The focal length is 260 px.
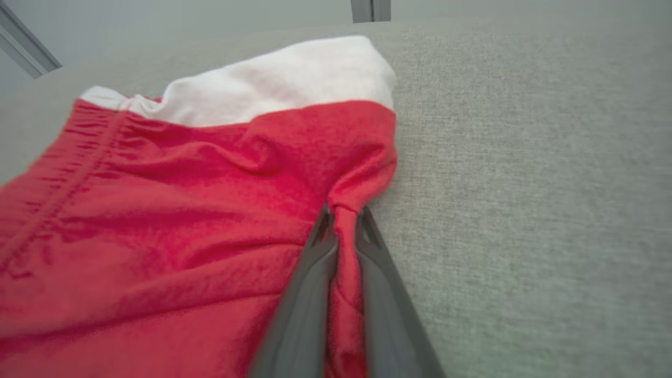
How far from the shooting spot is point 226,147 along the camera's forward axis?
0.126m

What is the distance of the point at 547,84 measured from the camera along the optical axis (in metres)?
0.134

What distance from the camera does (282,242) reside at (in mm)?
98

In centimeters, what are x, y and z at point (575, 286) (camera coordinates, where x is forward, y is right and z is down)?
(7.7, 7.4, 3.1)

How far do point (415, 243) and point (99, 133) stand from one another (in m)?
0.182

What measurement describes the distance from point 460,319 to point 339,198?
0.054 metres

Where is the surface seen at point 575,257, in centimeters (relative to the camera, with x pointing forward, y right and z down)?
(8.2, 7.8, 2.3)

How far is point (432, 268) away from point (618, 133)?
0.106 metres

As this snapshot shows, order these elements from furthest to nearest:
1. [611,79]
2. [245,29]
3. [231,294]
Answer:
[245,29], [611,79], [231,294]

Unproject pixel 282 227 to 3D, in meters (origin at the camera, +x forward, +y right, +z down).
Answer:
(0.100, -0.020, 0.015)

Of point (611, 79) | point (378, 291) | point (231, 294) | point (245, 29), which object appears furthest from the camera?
point (245, 29)

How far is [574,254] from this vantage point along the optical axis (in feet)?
0.272

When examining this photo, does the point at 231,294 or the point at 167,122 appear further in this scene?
the point at 167,122

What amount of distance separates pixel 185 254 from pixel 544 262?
0.127m

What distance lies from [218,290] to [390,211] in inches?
2.69

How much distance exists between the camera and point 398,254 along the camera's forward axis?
0.093 meters

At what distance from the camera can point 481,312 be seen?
0.078m

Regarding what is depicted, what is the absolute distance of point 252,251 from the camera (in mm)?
96

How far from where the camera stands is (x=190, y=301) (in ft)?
0.288

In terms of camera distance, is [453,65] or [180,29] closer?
[453,65]

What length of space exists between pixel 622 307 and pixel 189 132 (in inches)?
7.29

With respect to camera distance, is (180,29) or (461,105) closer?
(461,105)

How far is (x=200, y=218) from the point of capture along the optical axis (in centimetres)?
10.8
